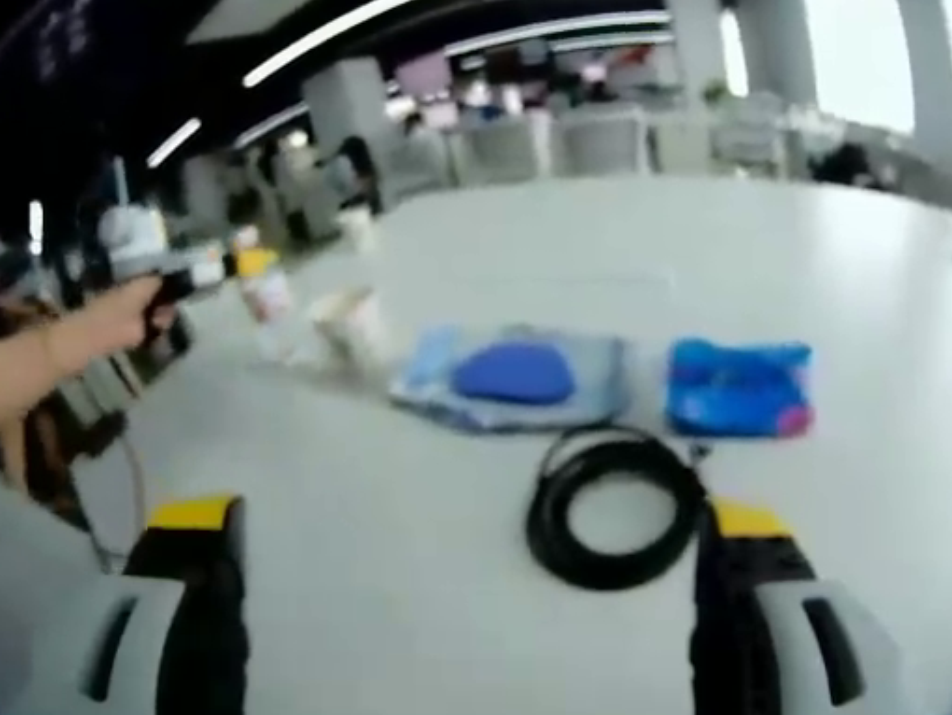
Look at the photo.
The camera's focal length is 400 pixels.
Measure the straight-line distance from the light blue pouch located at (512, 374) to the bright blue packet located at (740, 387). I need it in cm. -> 19.5
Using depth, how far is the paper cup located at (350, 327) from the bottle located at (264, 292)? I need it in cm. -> 14.1
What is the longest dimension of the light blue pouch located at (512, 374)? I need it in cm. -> 20.4
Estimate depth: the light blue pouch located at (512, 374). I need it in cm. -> 34.3
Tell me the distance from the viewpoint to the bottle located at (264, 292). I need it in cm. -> 42.5
